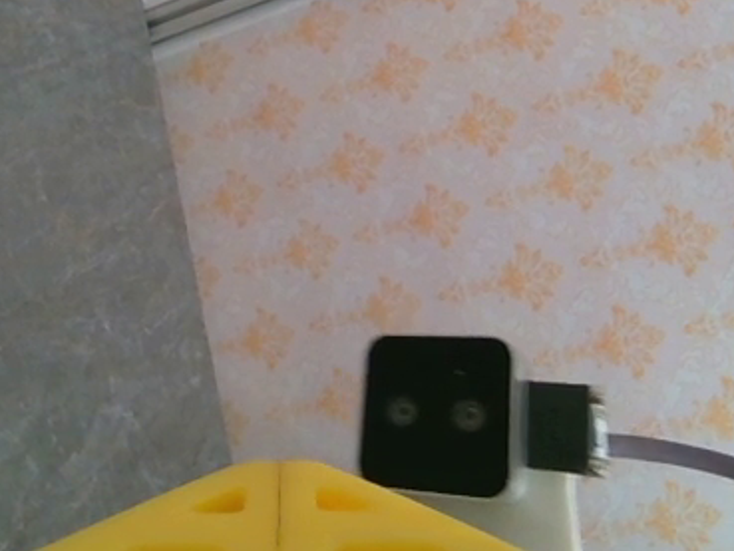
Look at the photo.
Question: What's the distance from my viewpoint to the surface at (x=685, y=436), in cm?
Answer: Maybe 66.7 cm.

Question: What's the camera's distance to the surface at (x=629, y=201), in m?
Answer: 0.685 m or so.

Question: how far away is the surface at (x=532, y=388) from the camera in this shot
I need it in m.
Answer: Its depth is about 0.211 m.

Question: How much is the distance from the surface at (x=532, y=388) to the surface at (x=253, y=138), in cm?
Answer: Estimated: 59.8 cm.

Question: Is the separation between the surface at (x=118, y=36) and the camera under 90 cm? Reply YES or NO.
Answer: YES

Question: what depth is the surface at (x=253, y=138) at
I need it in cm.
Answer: About 76.5 cm.

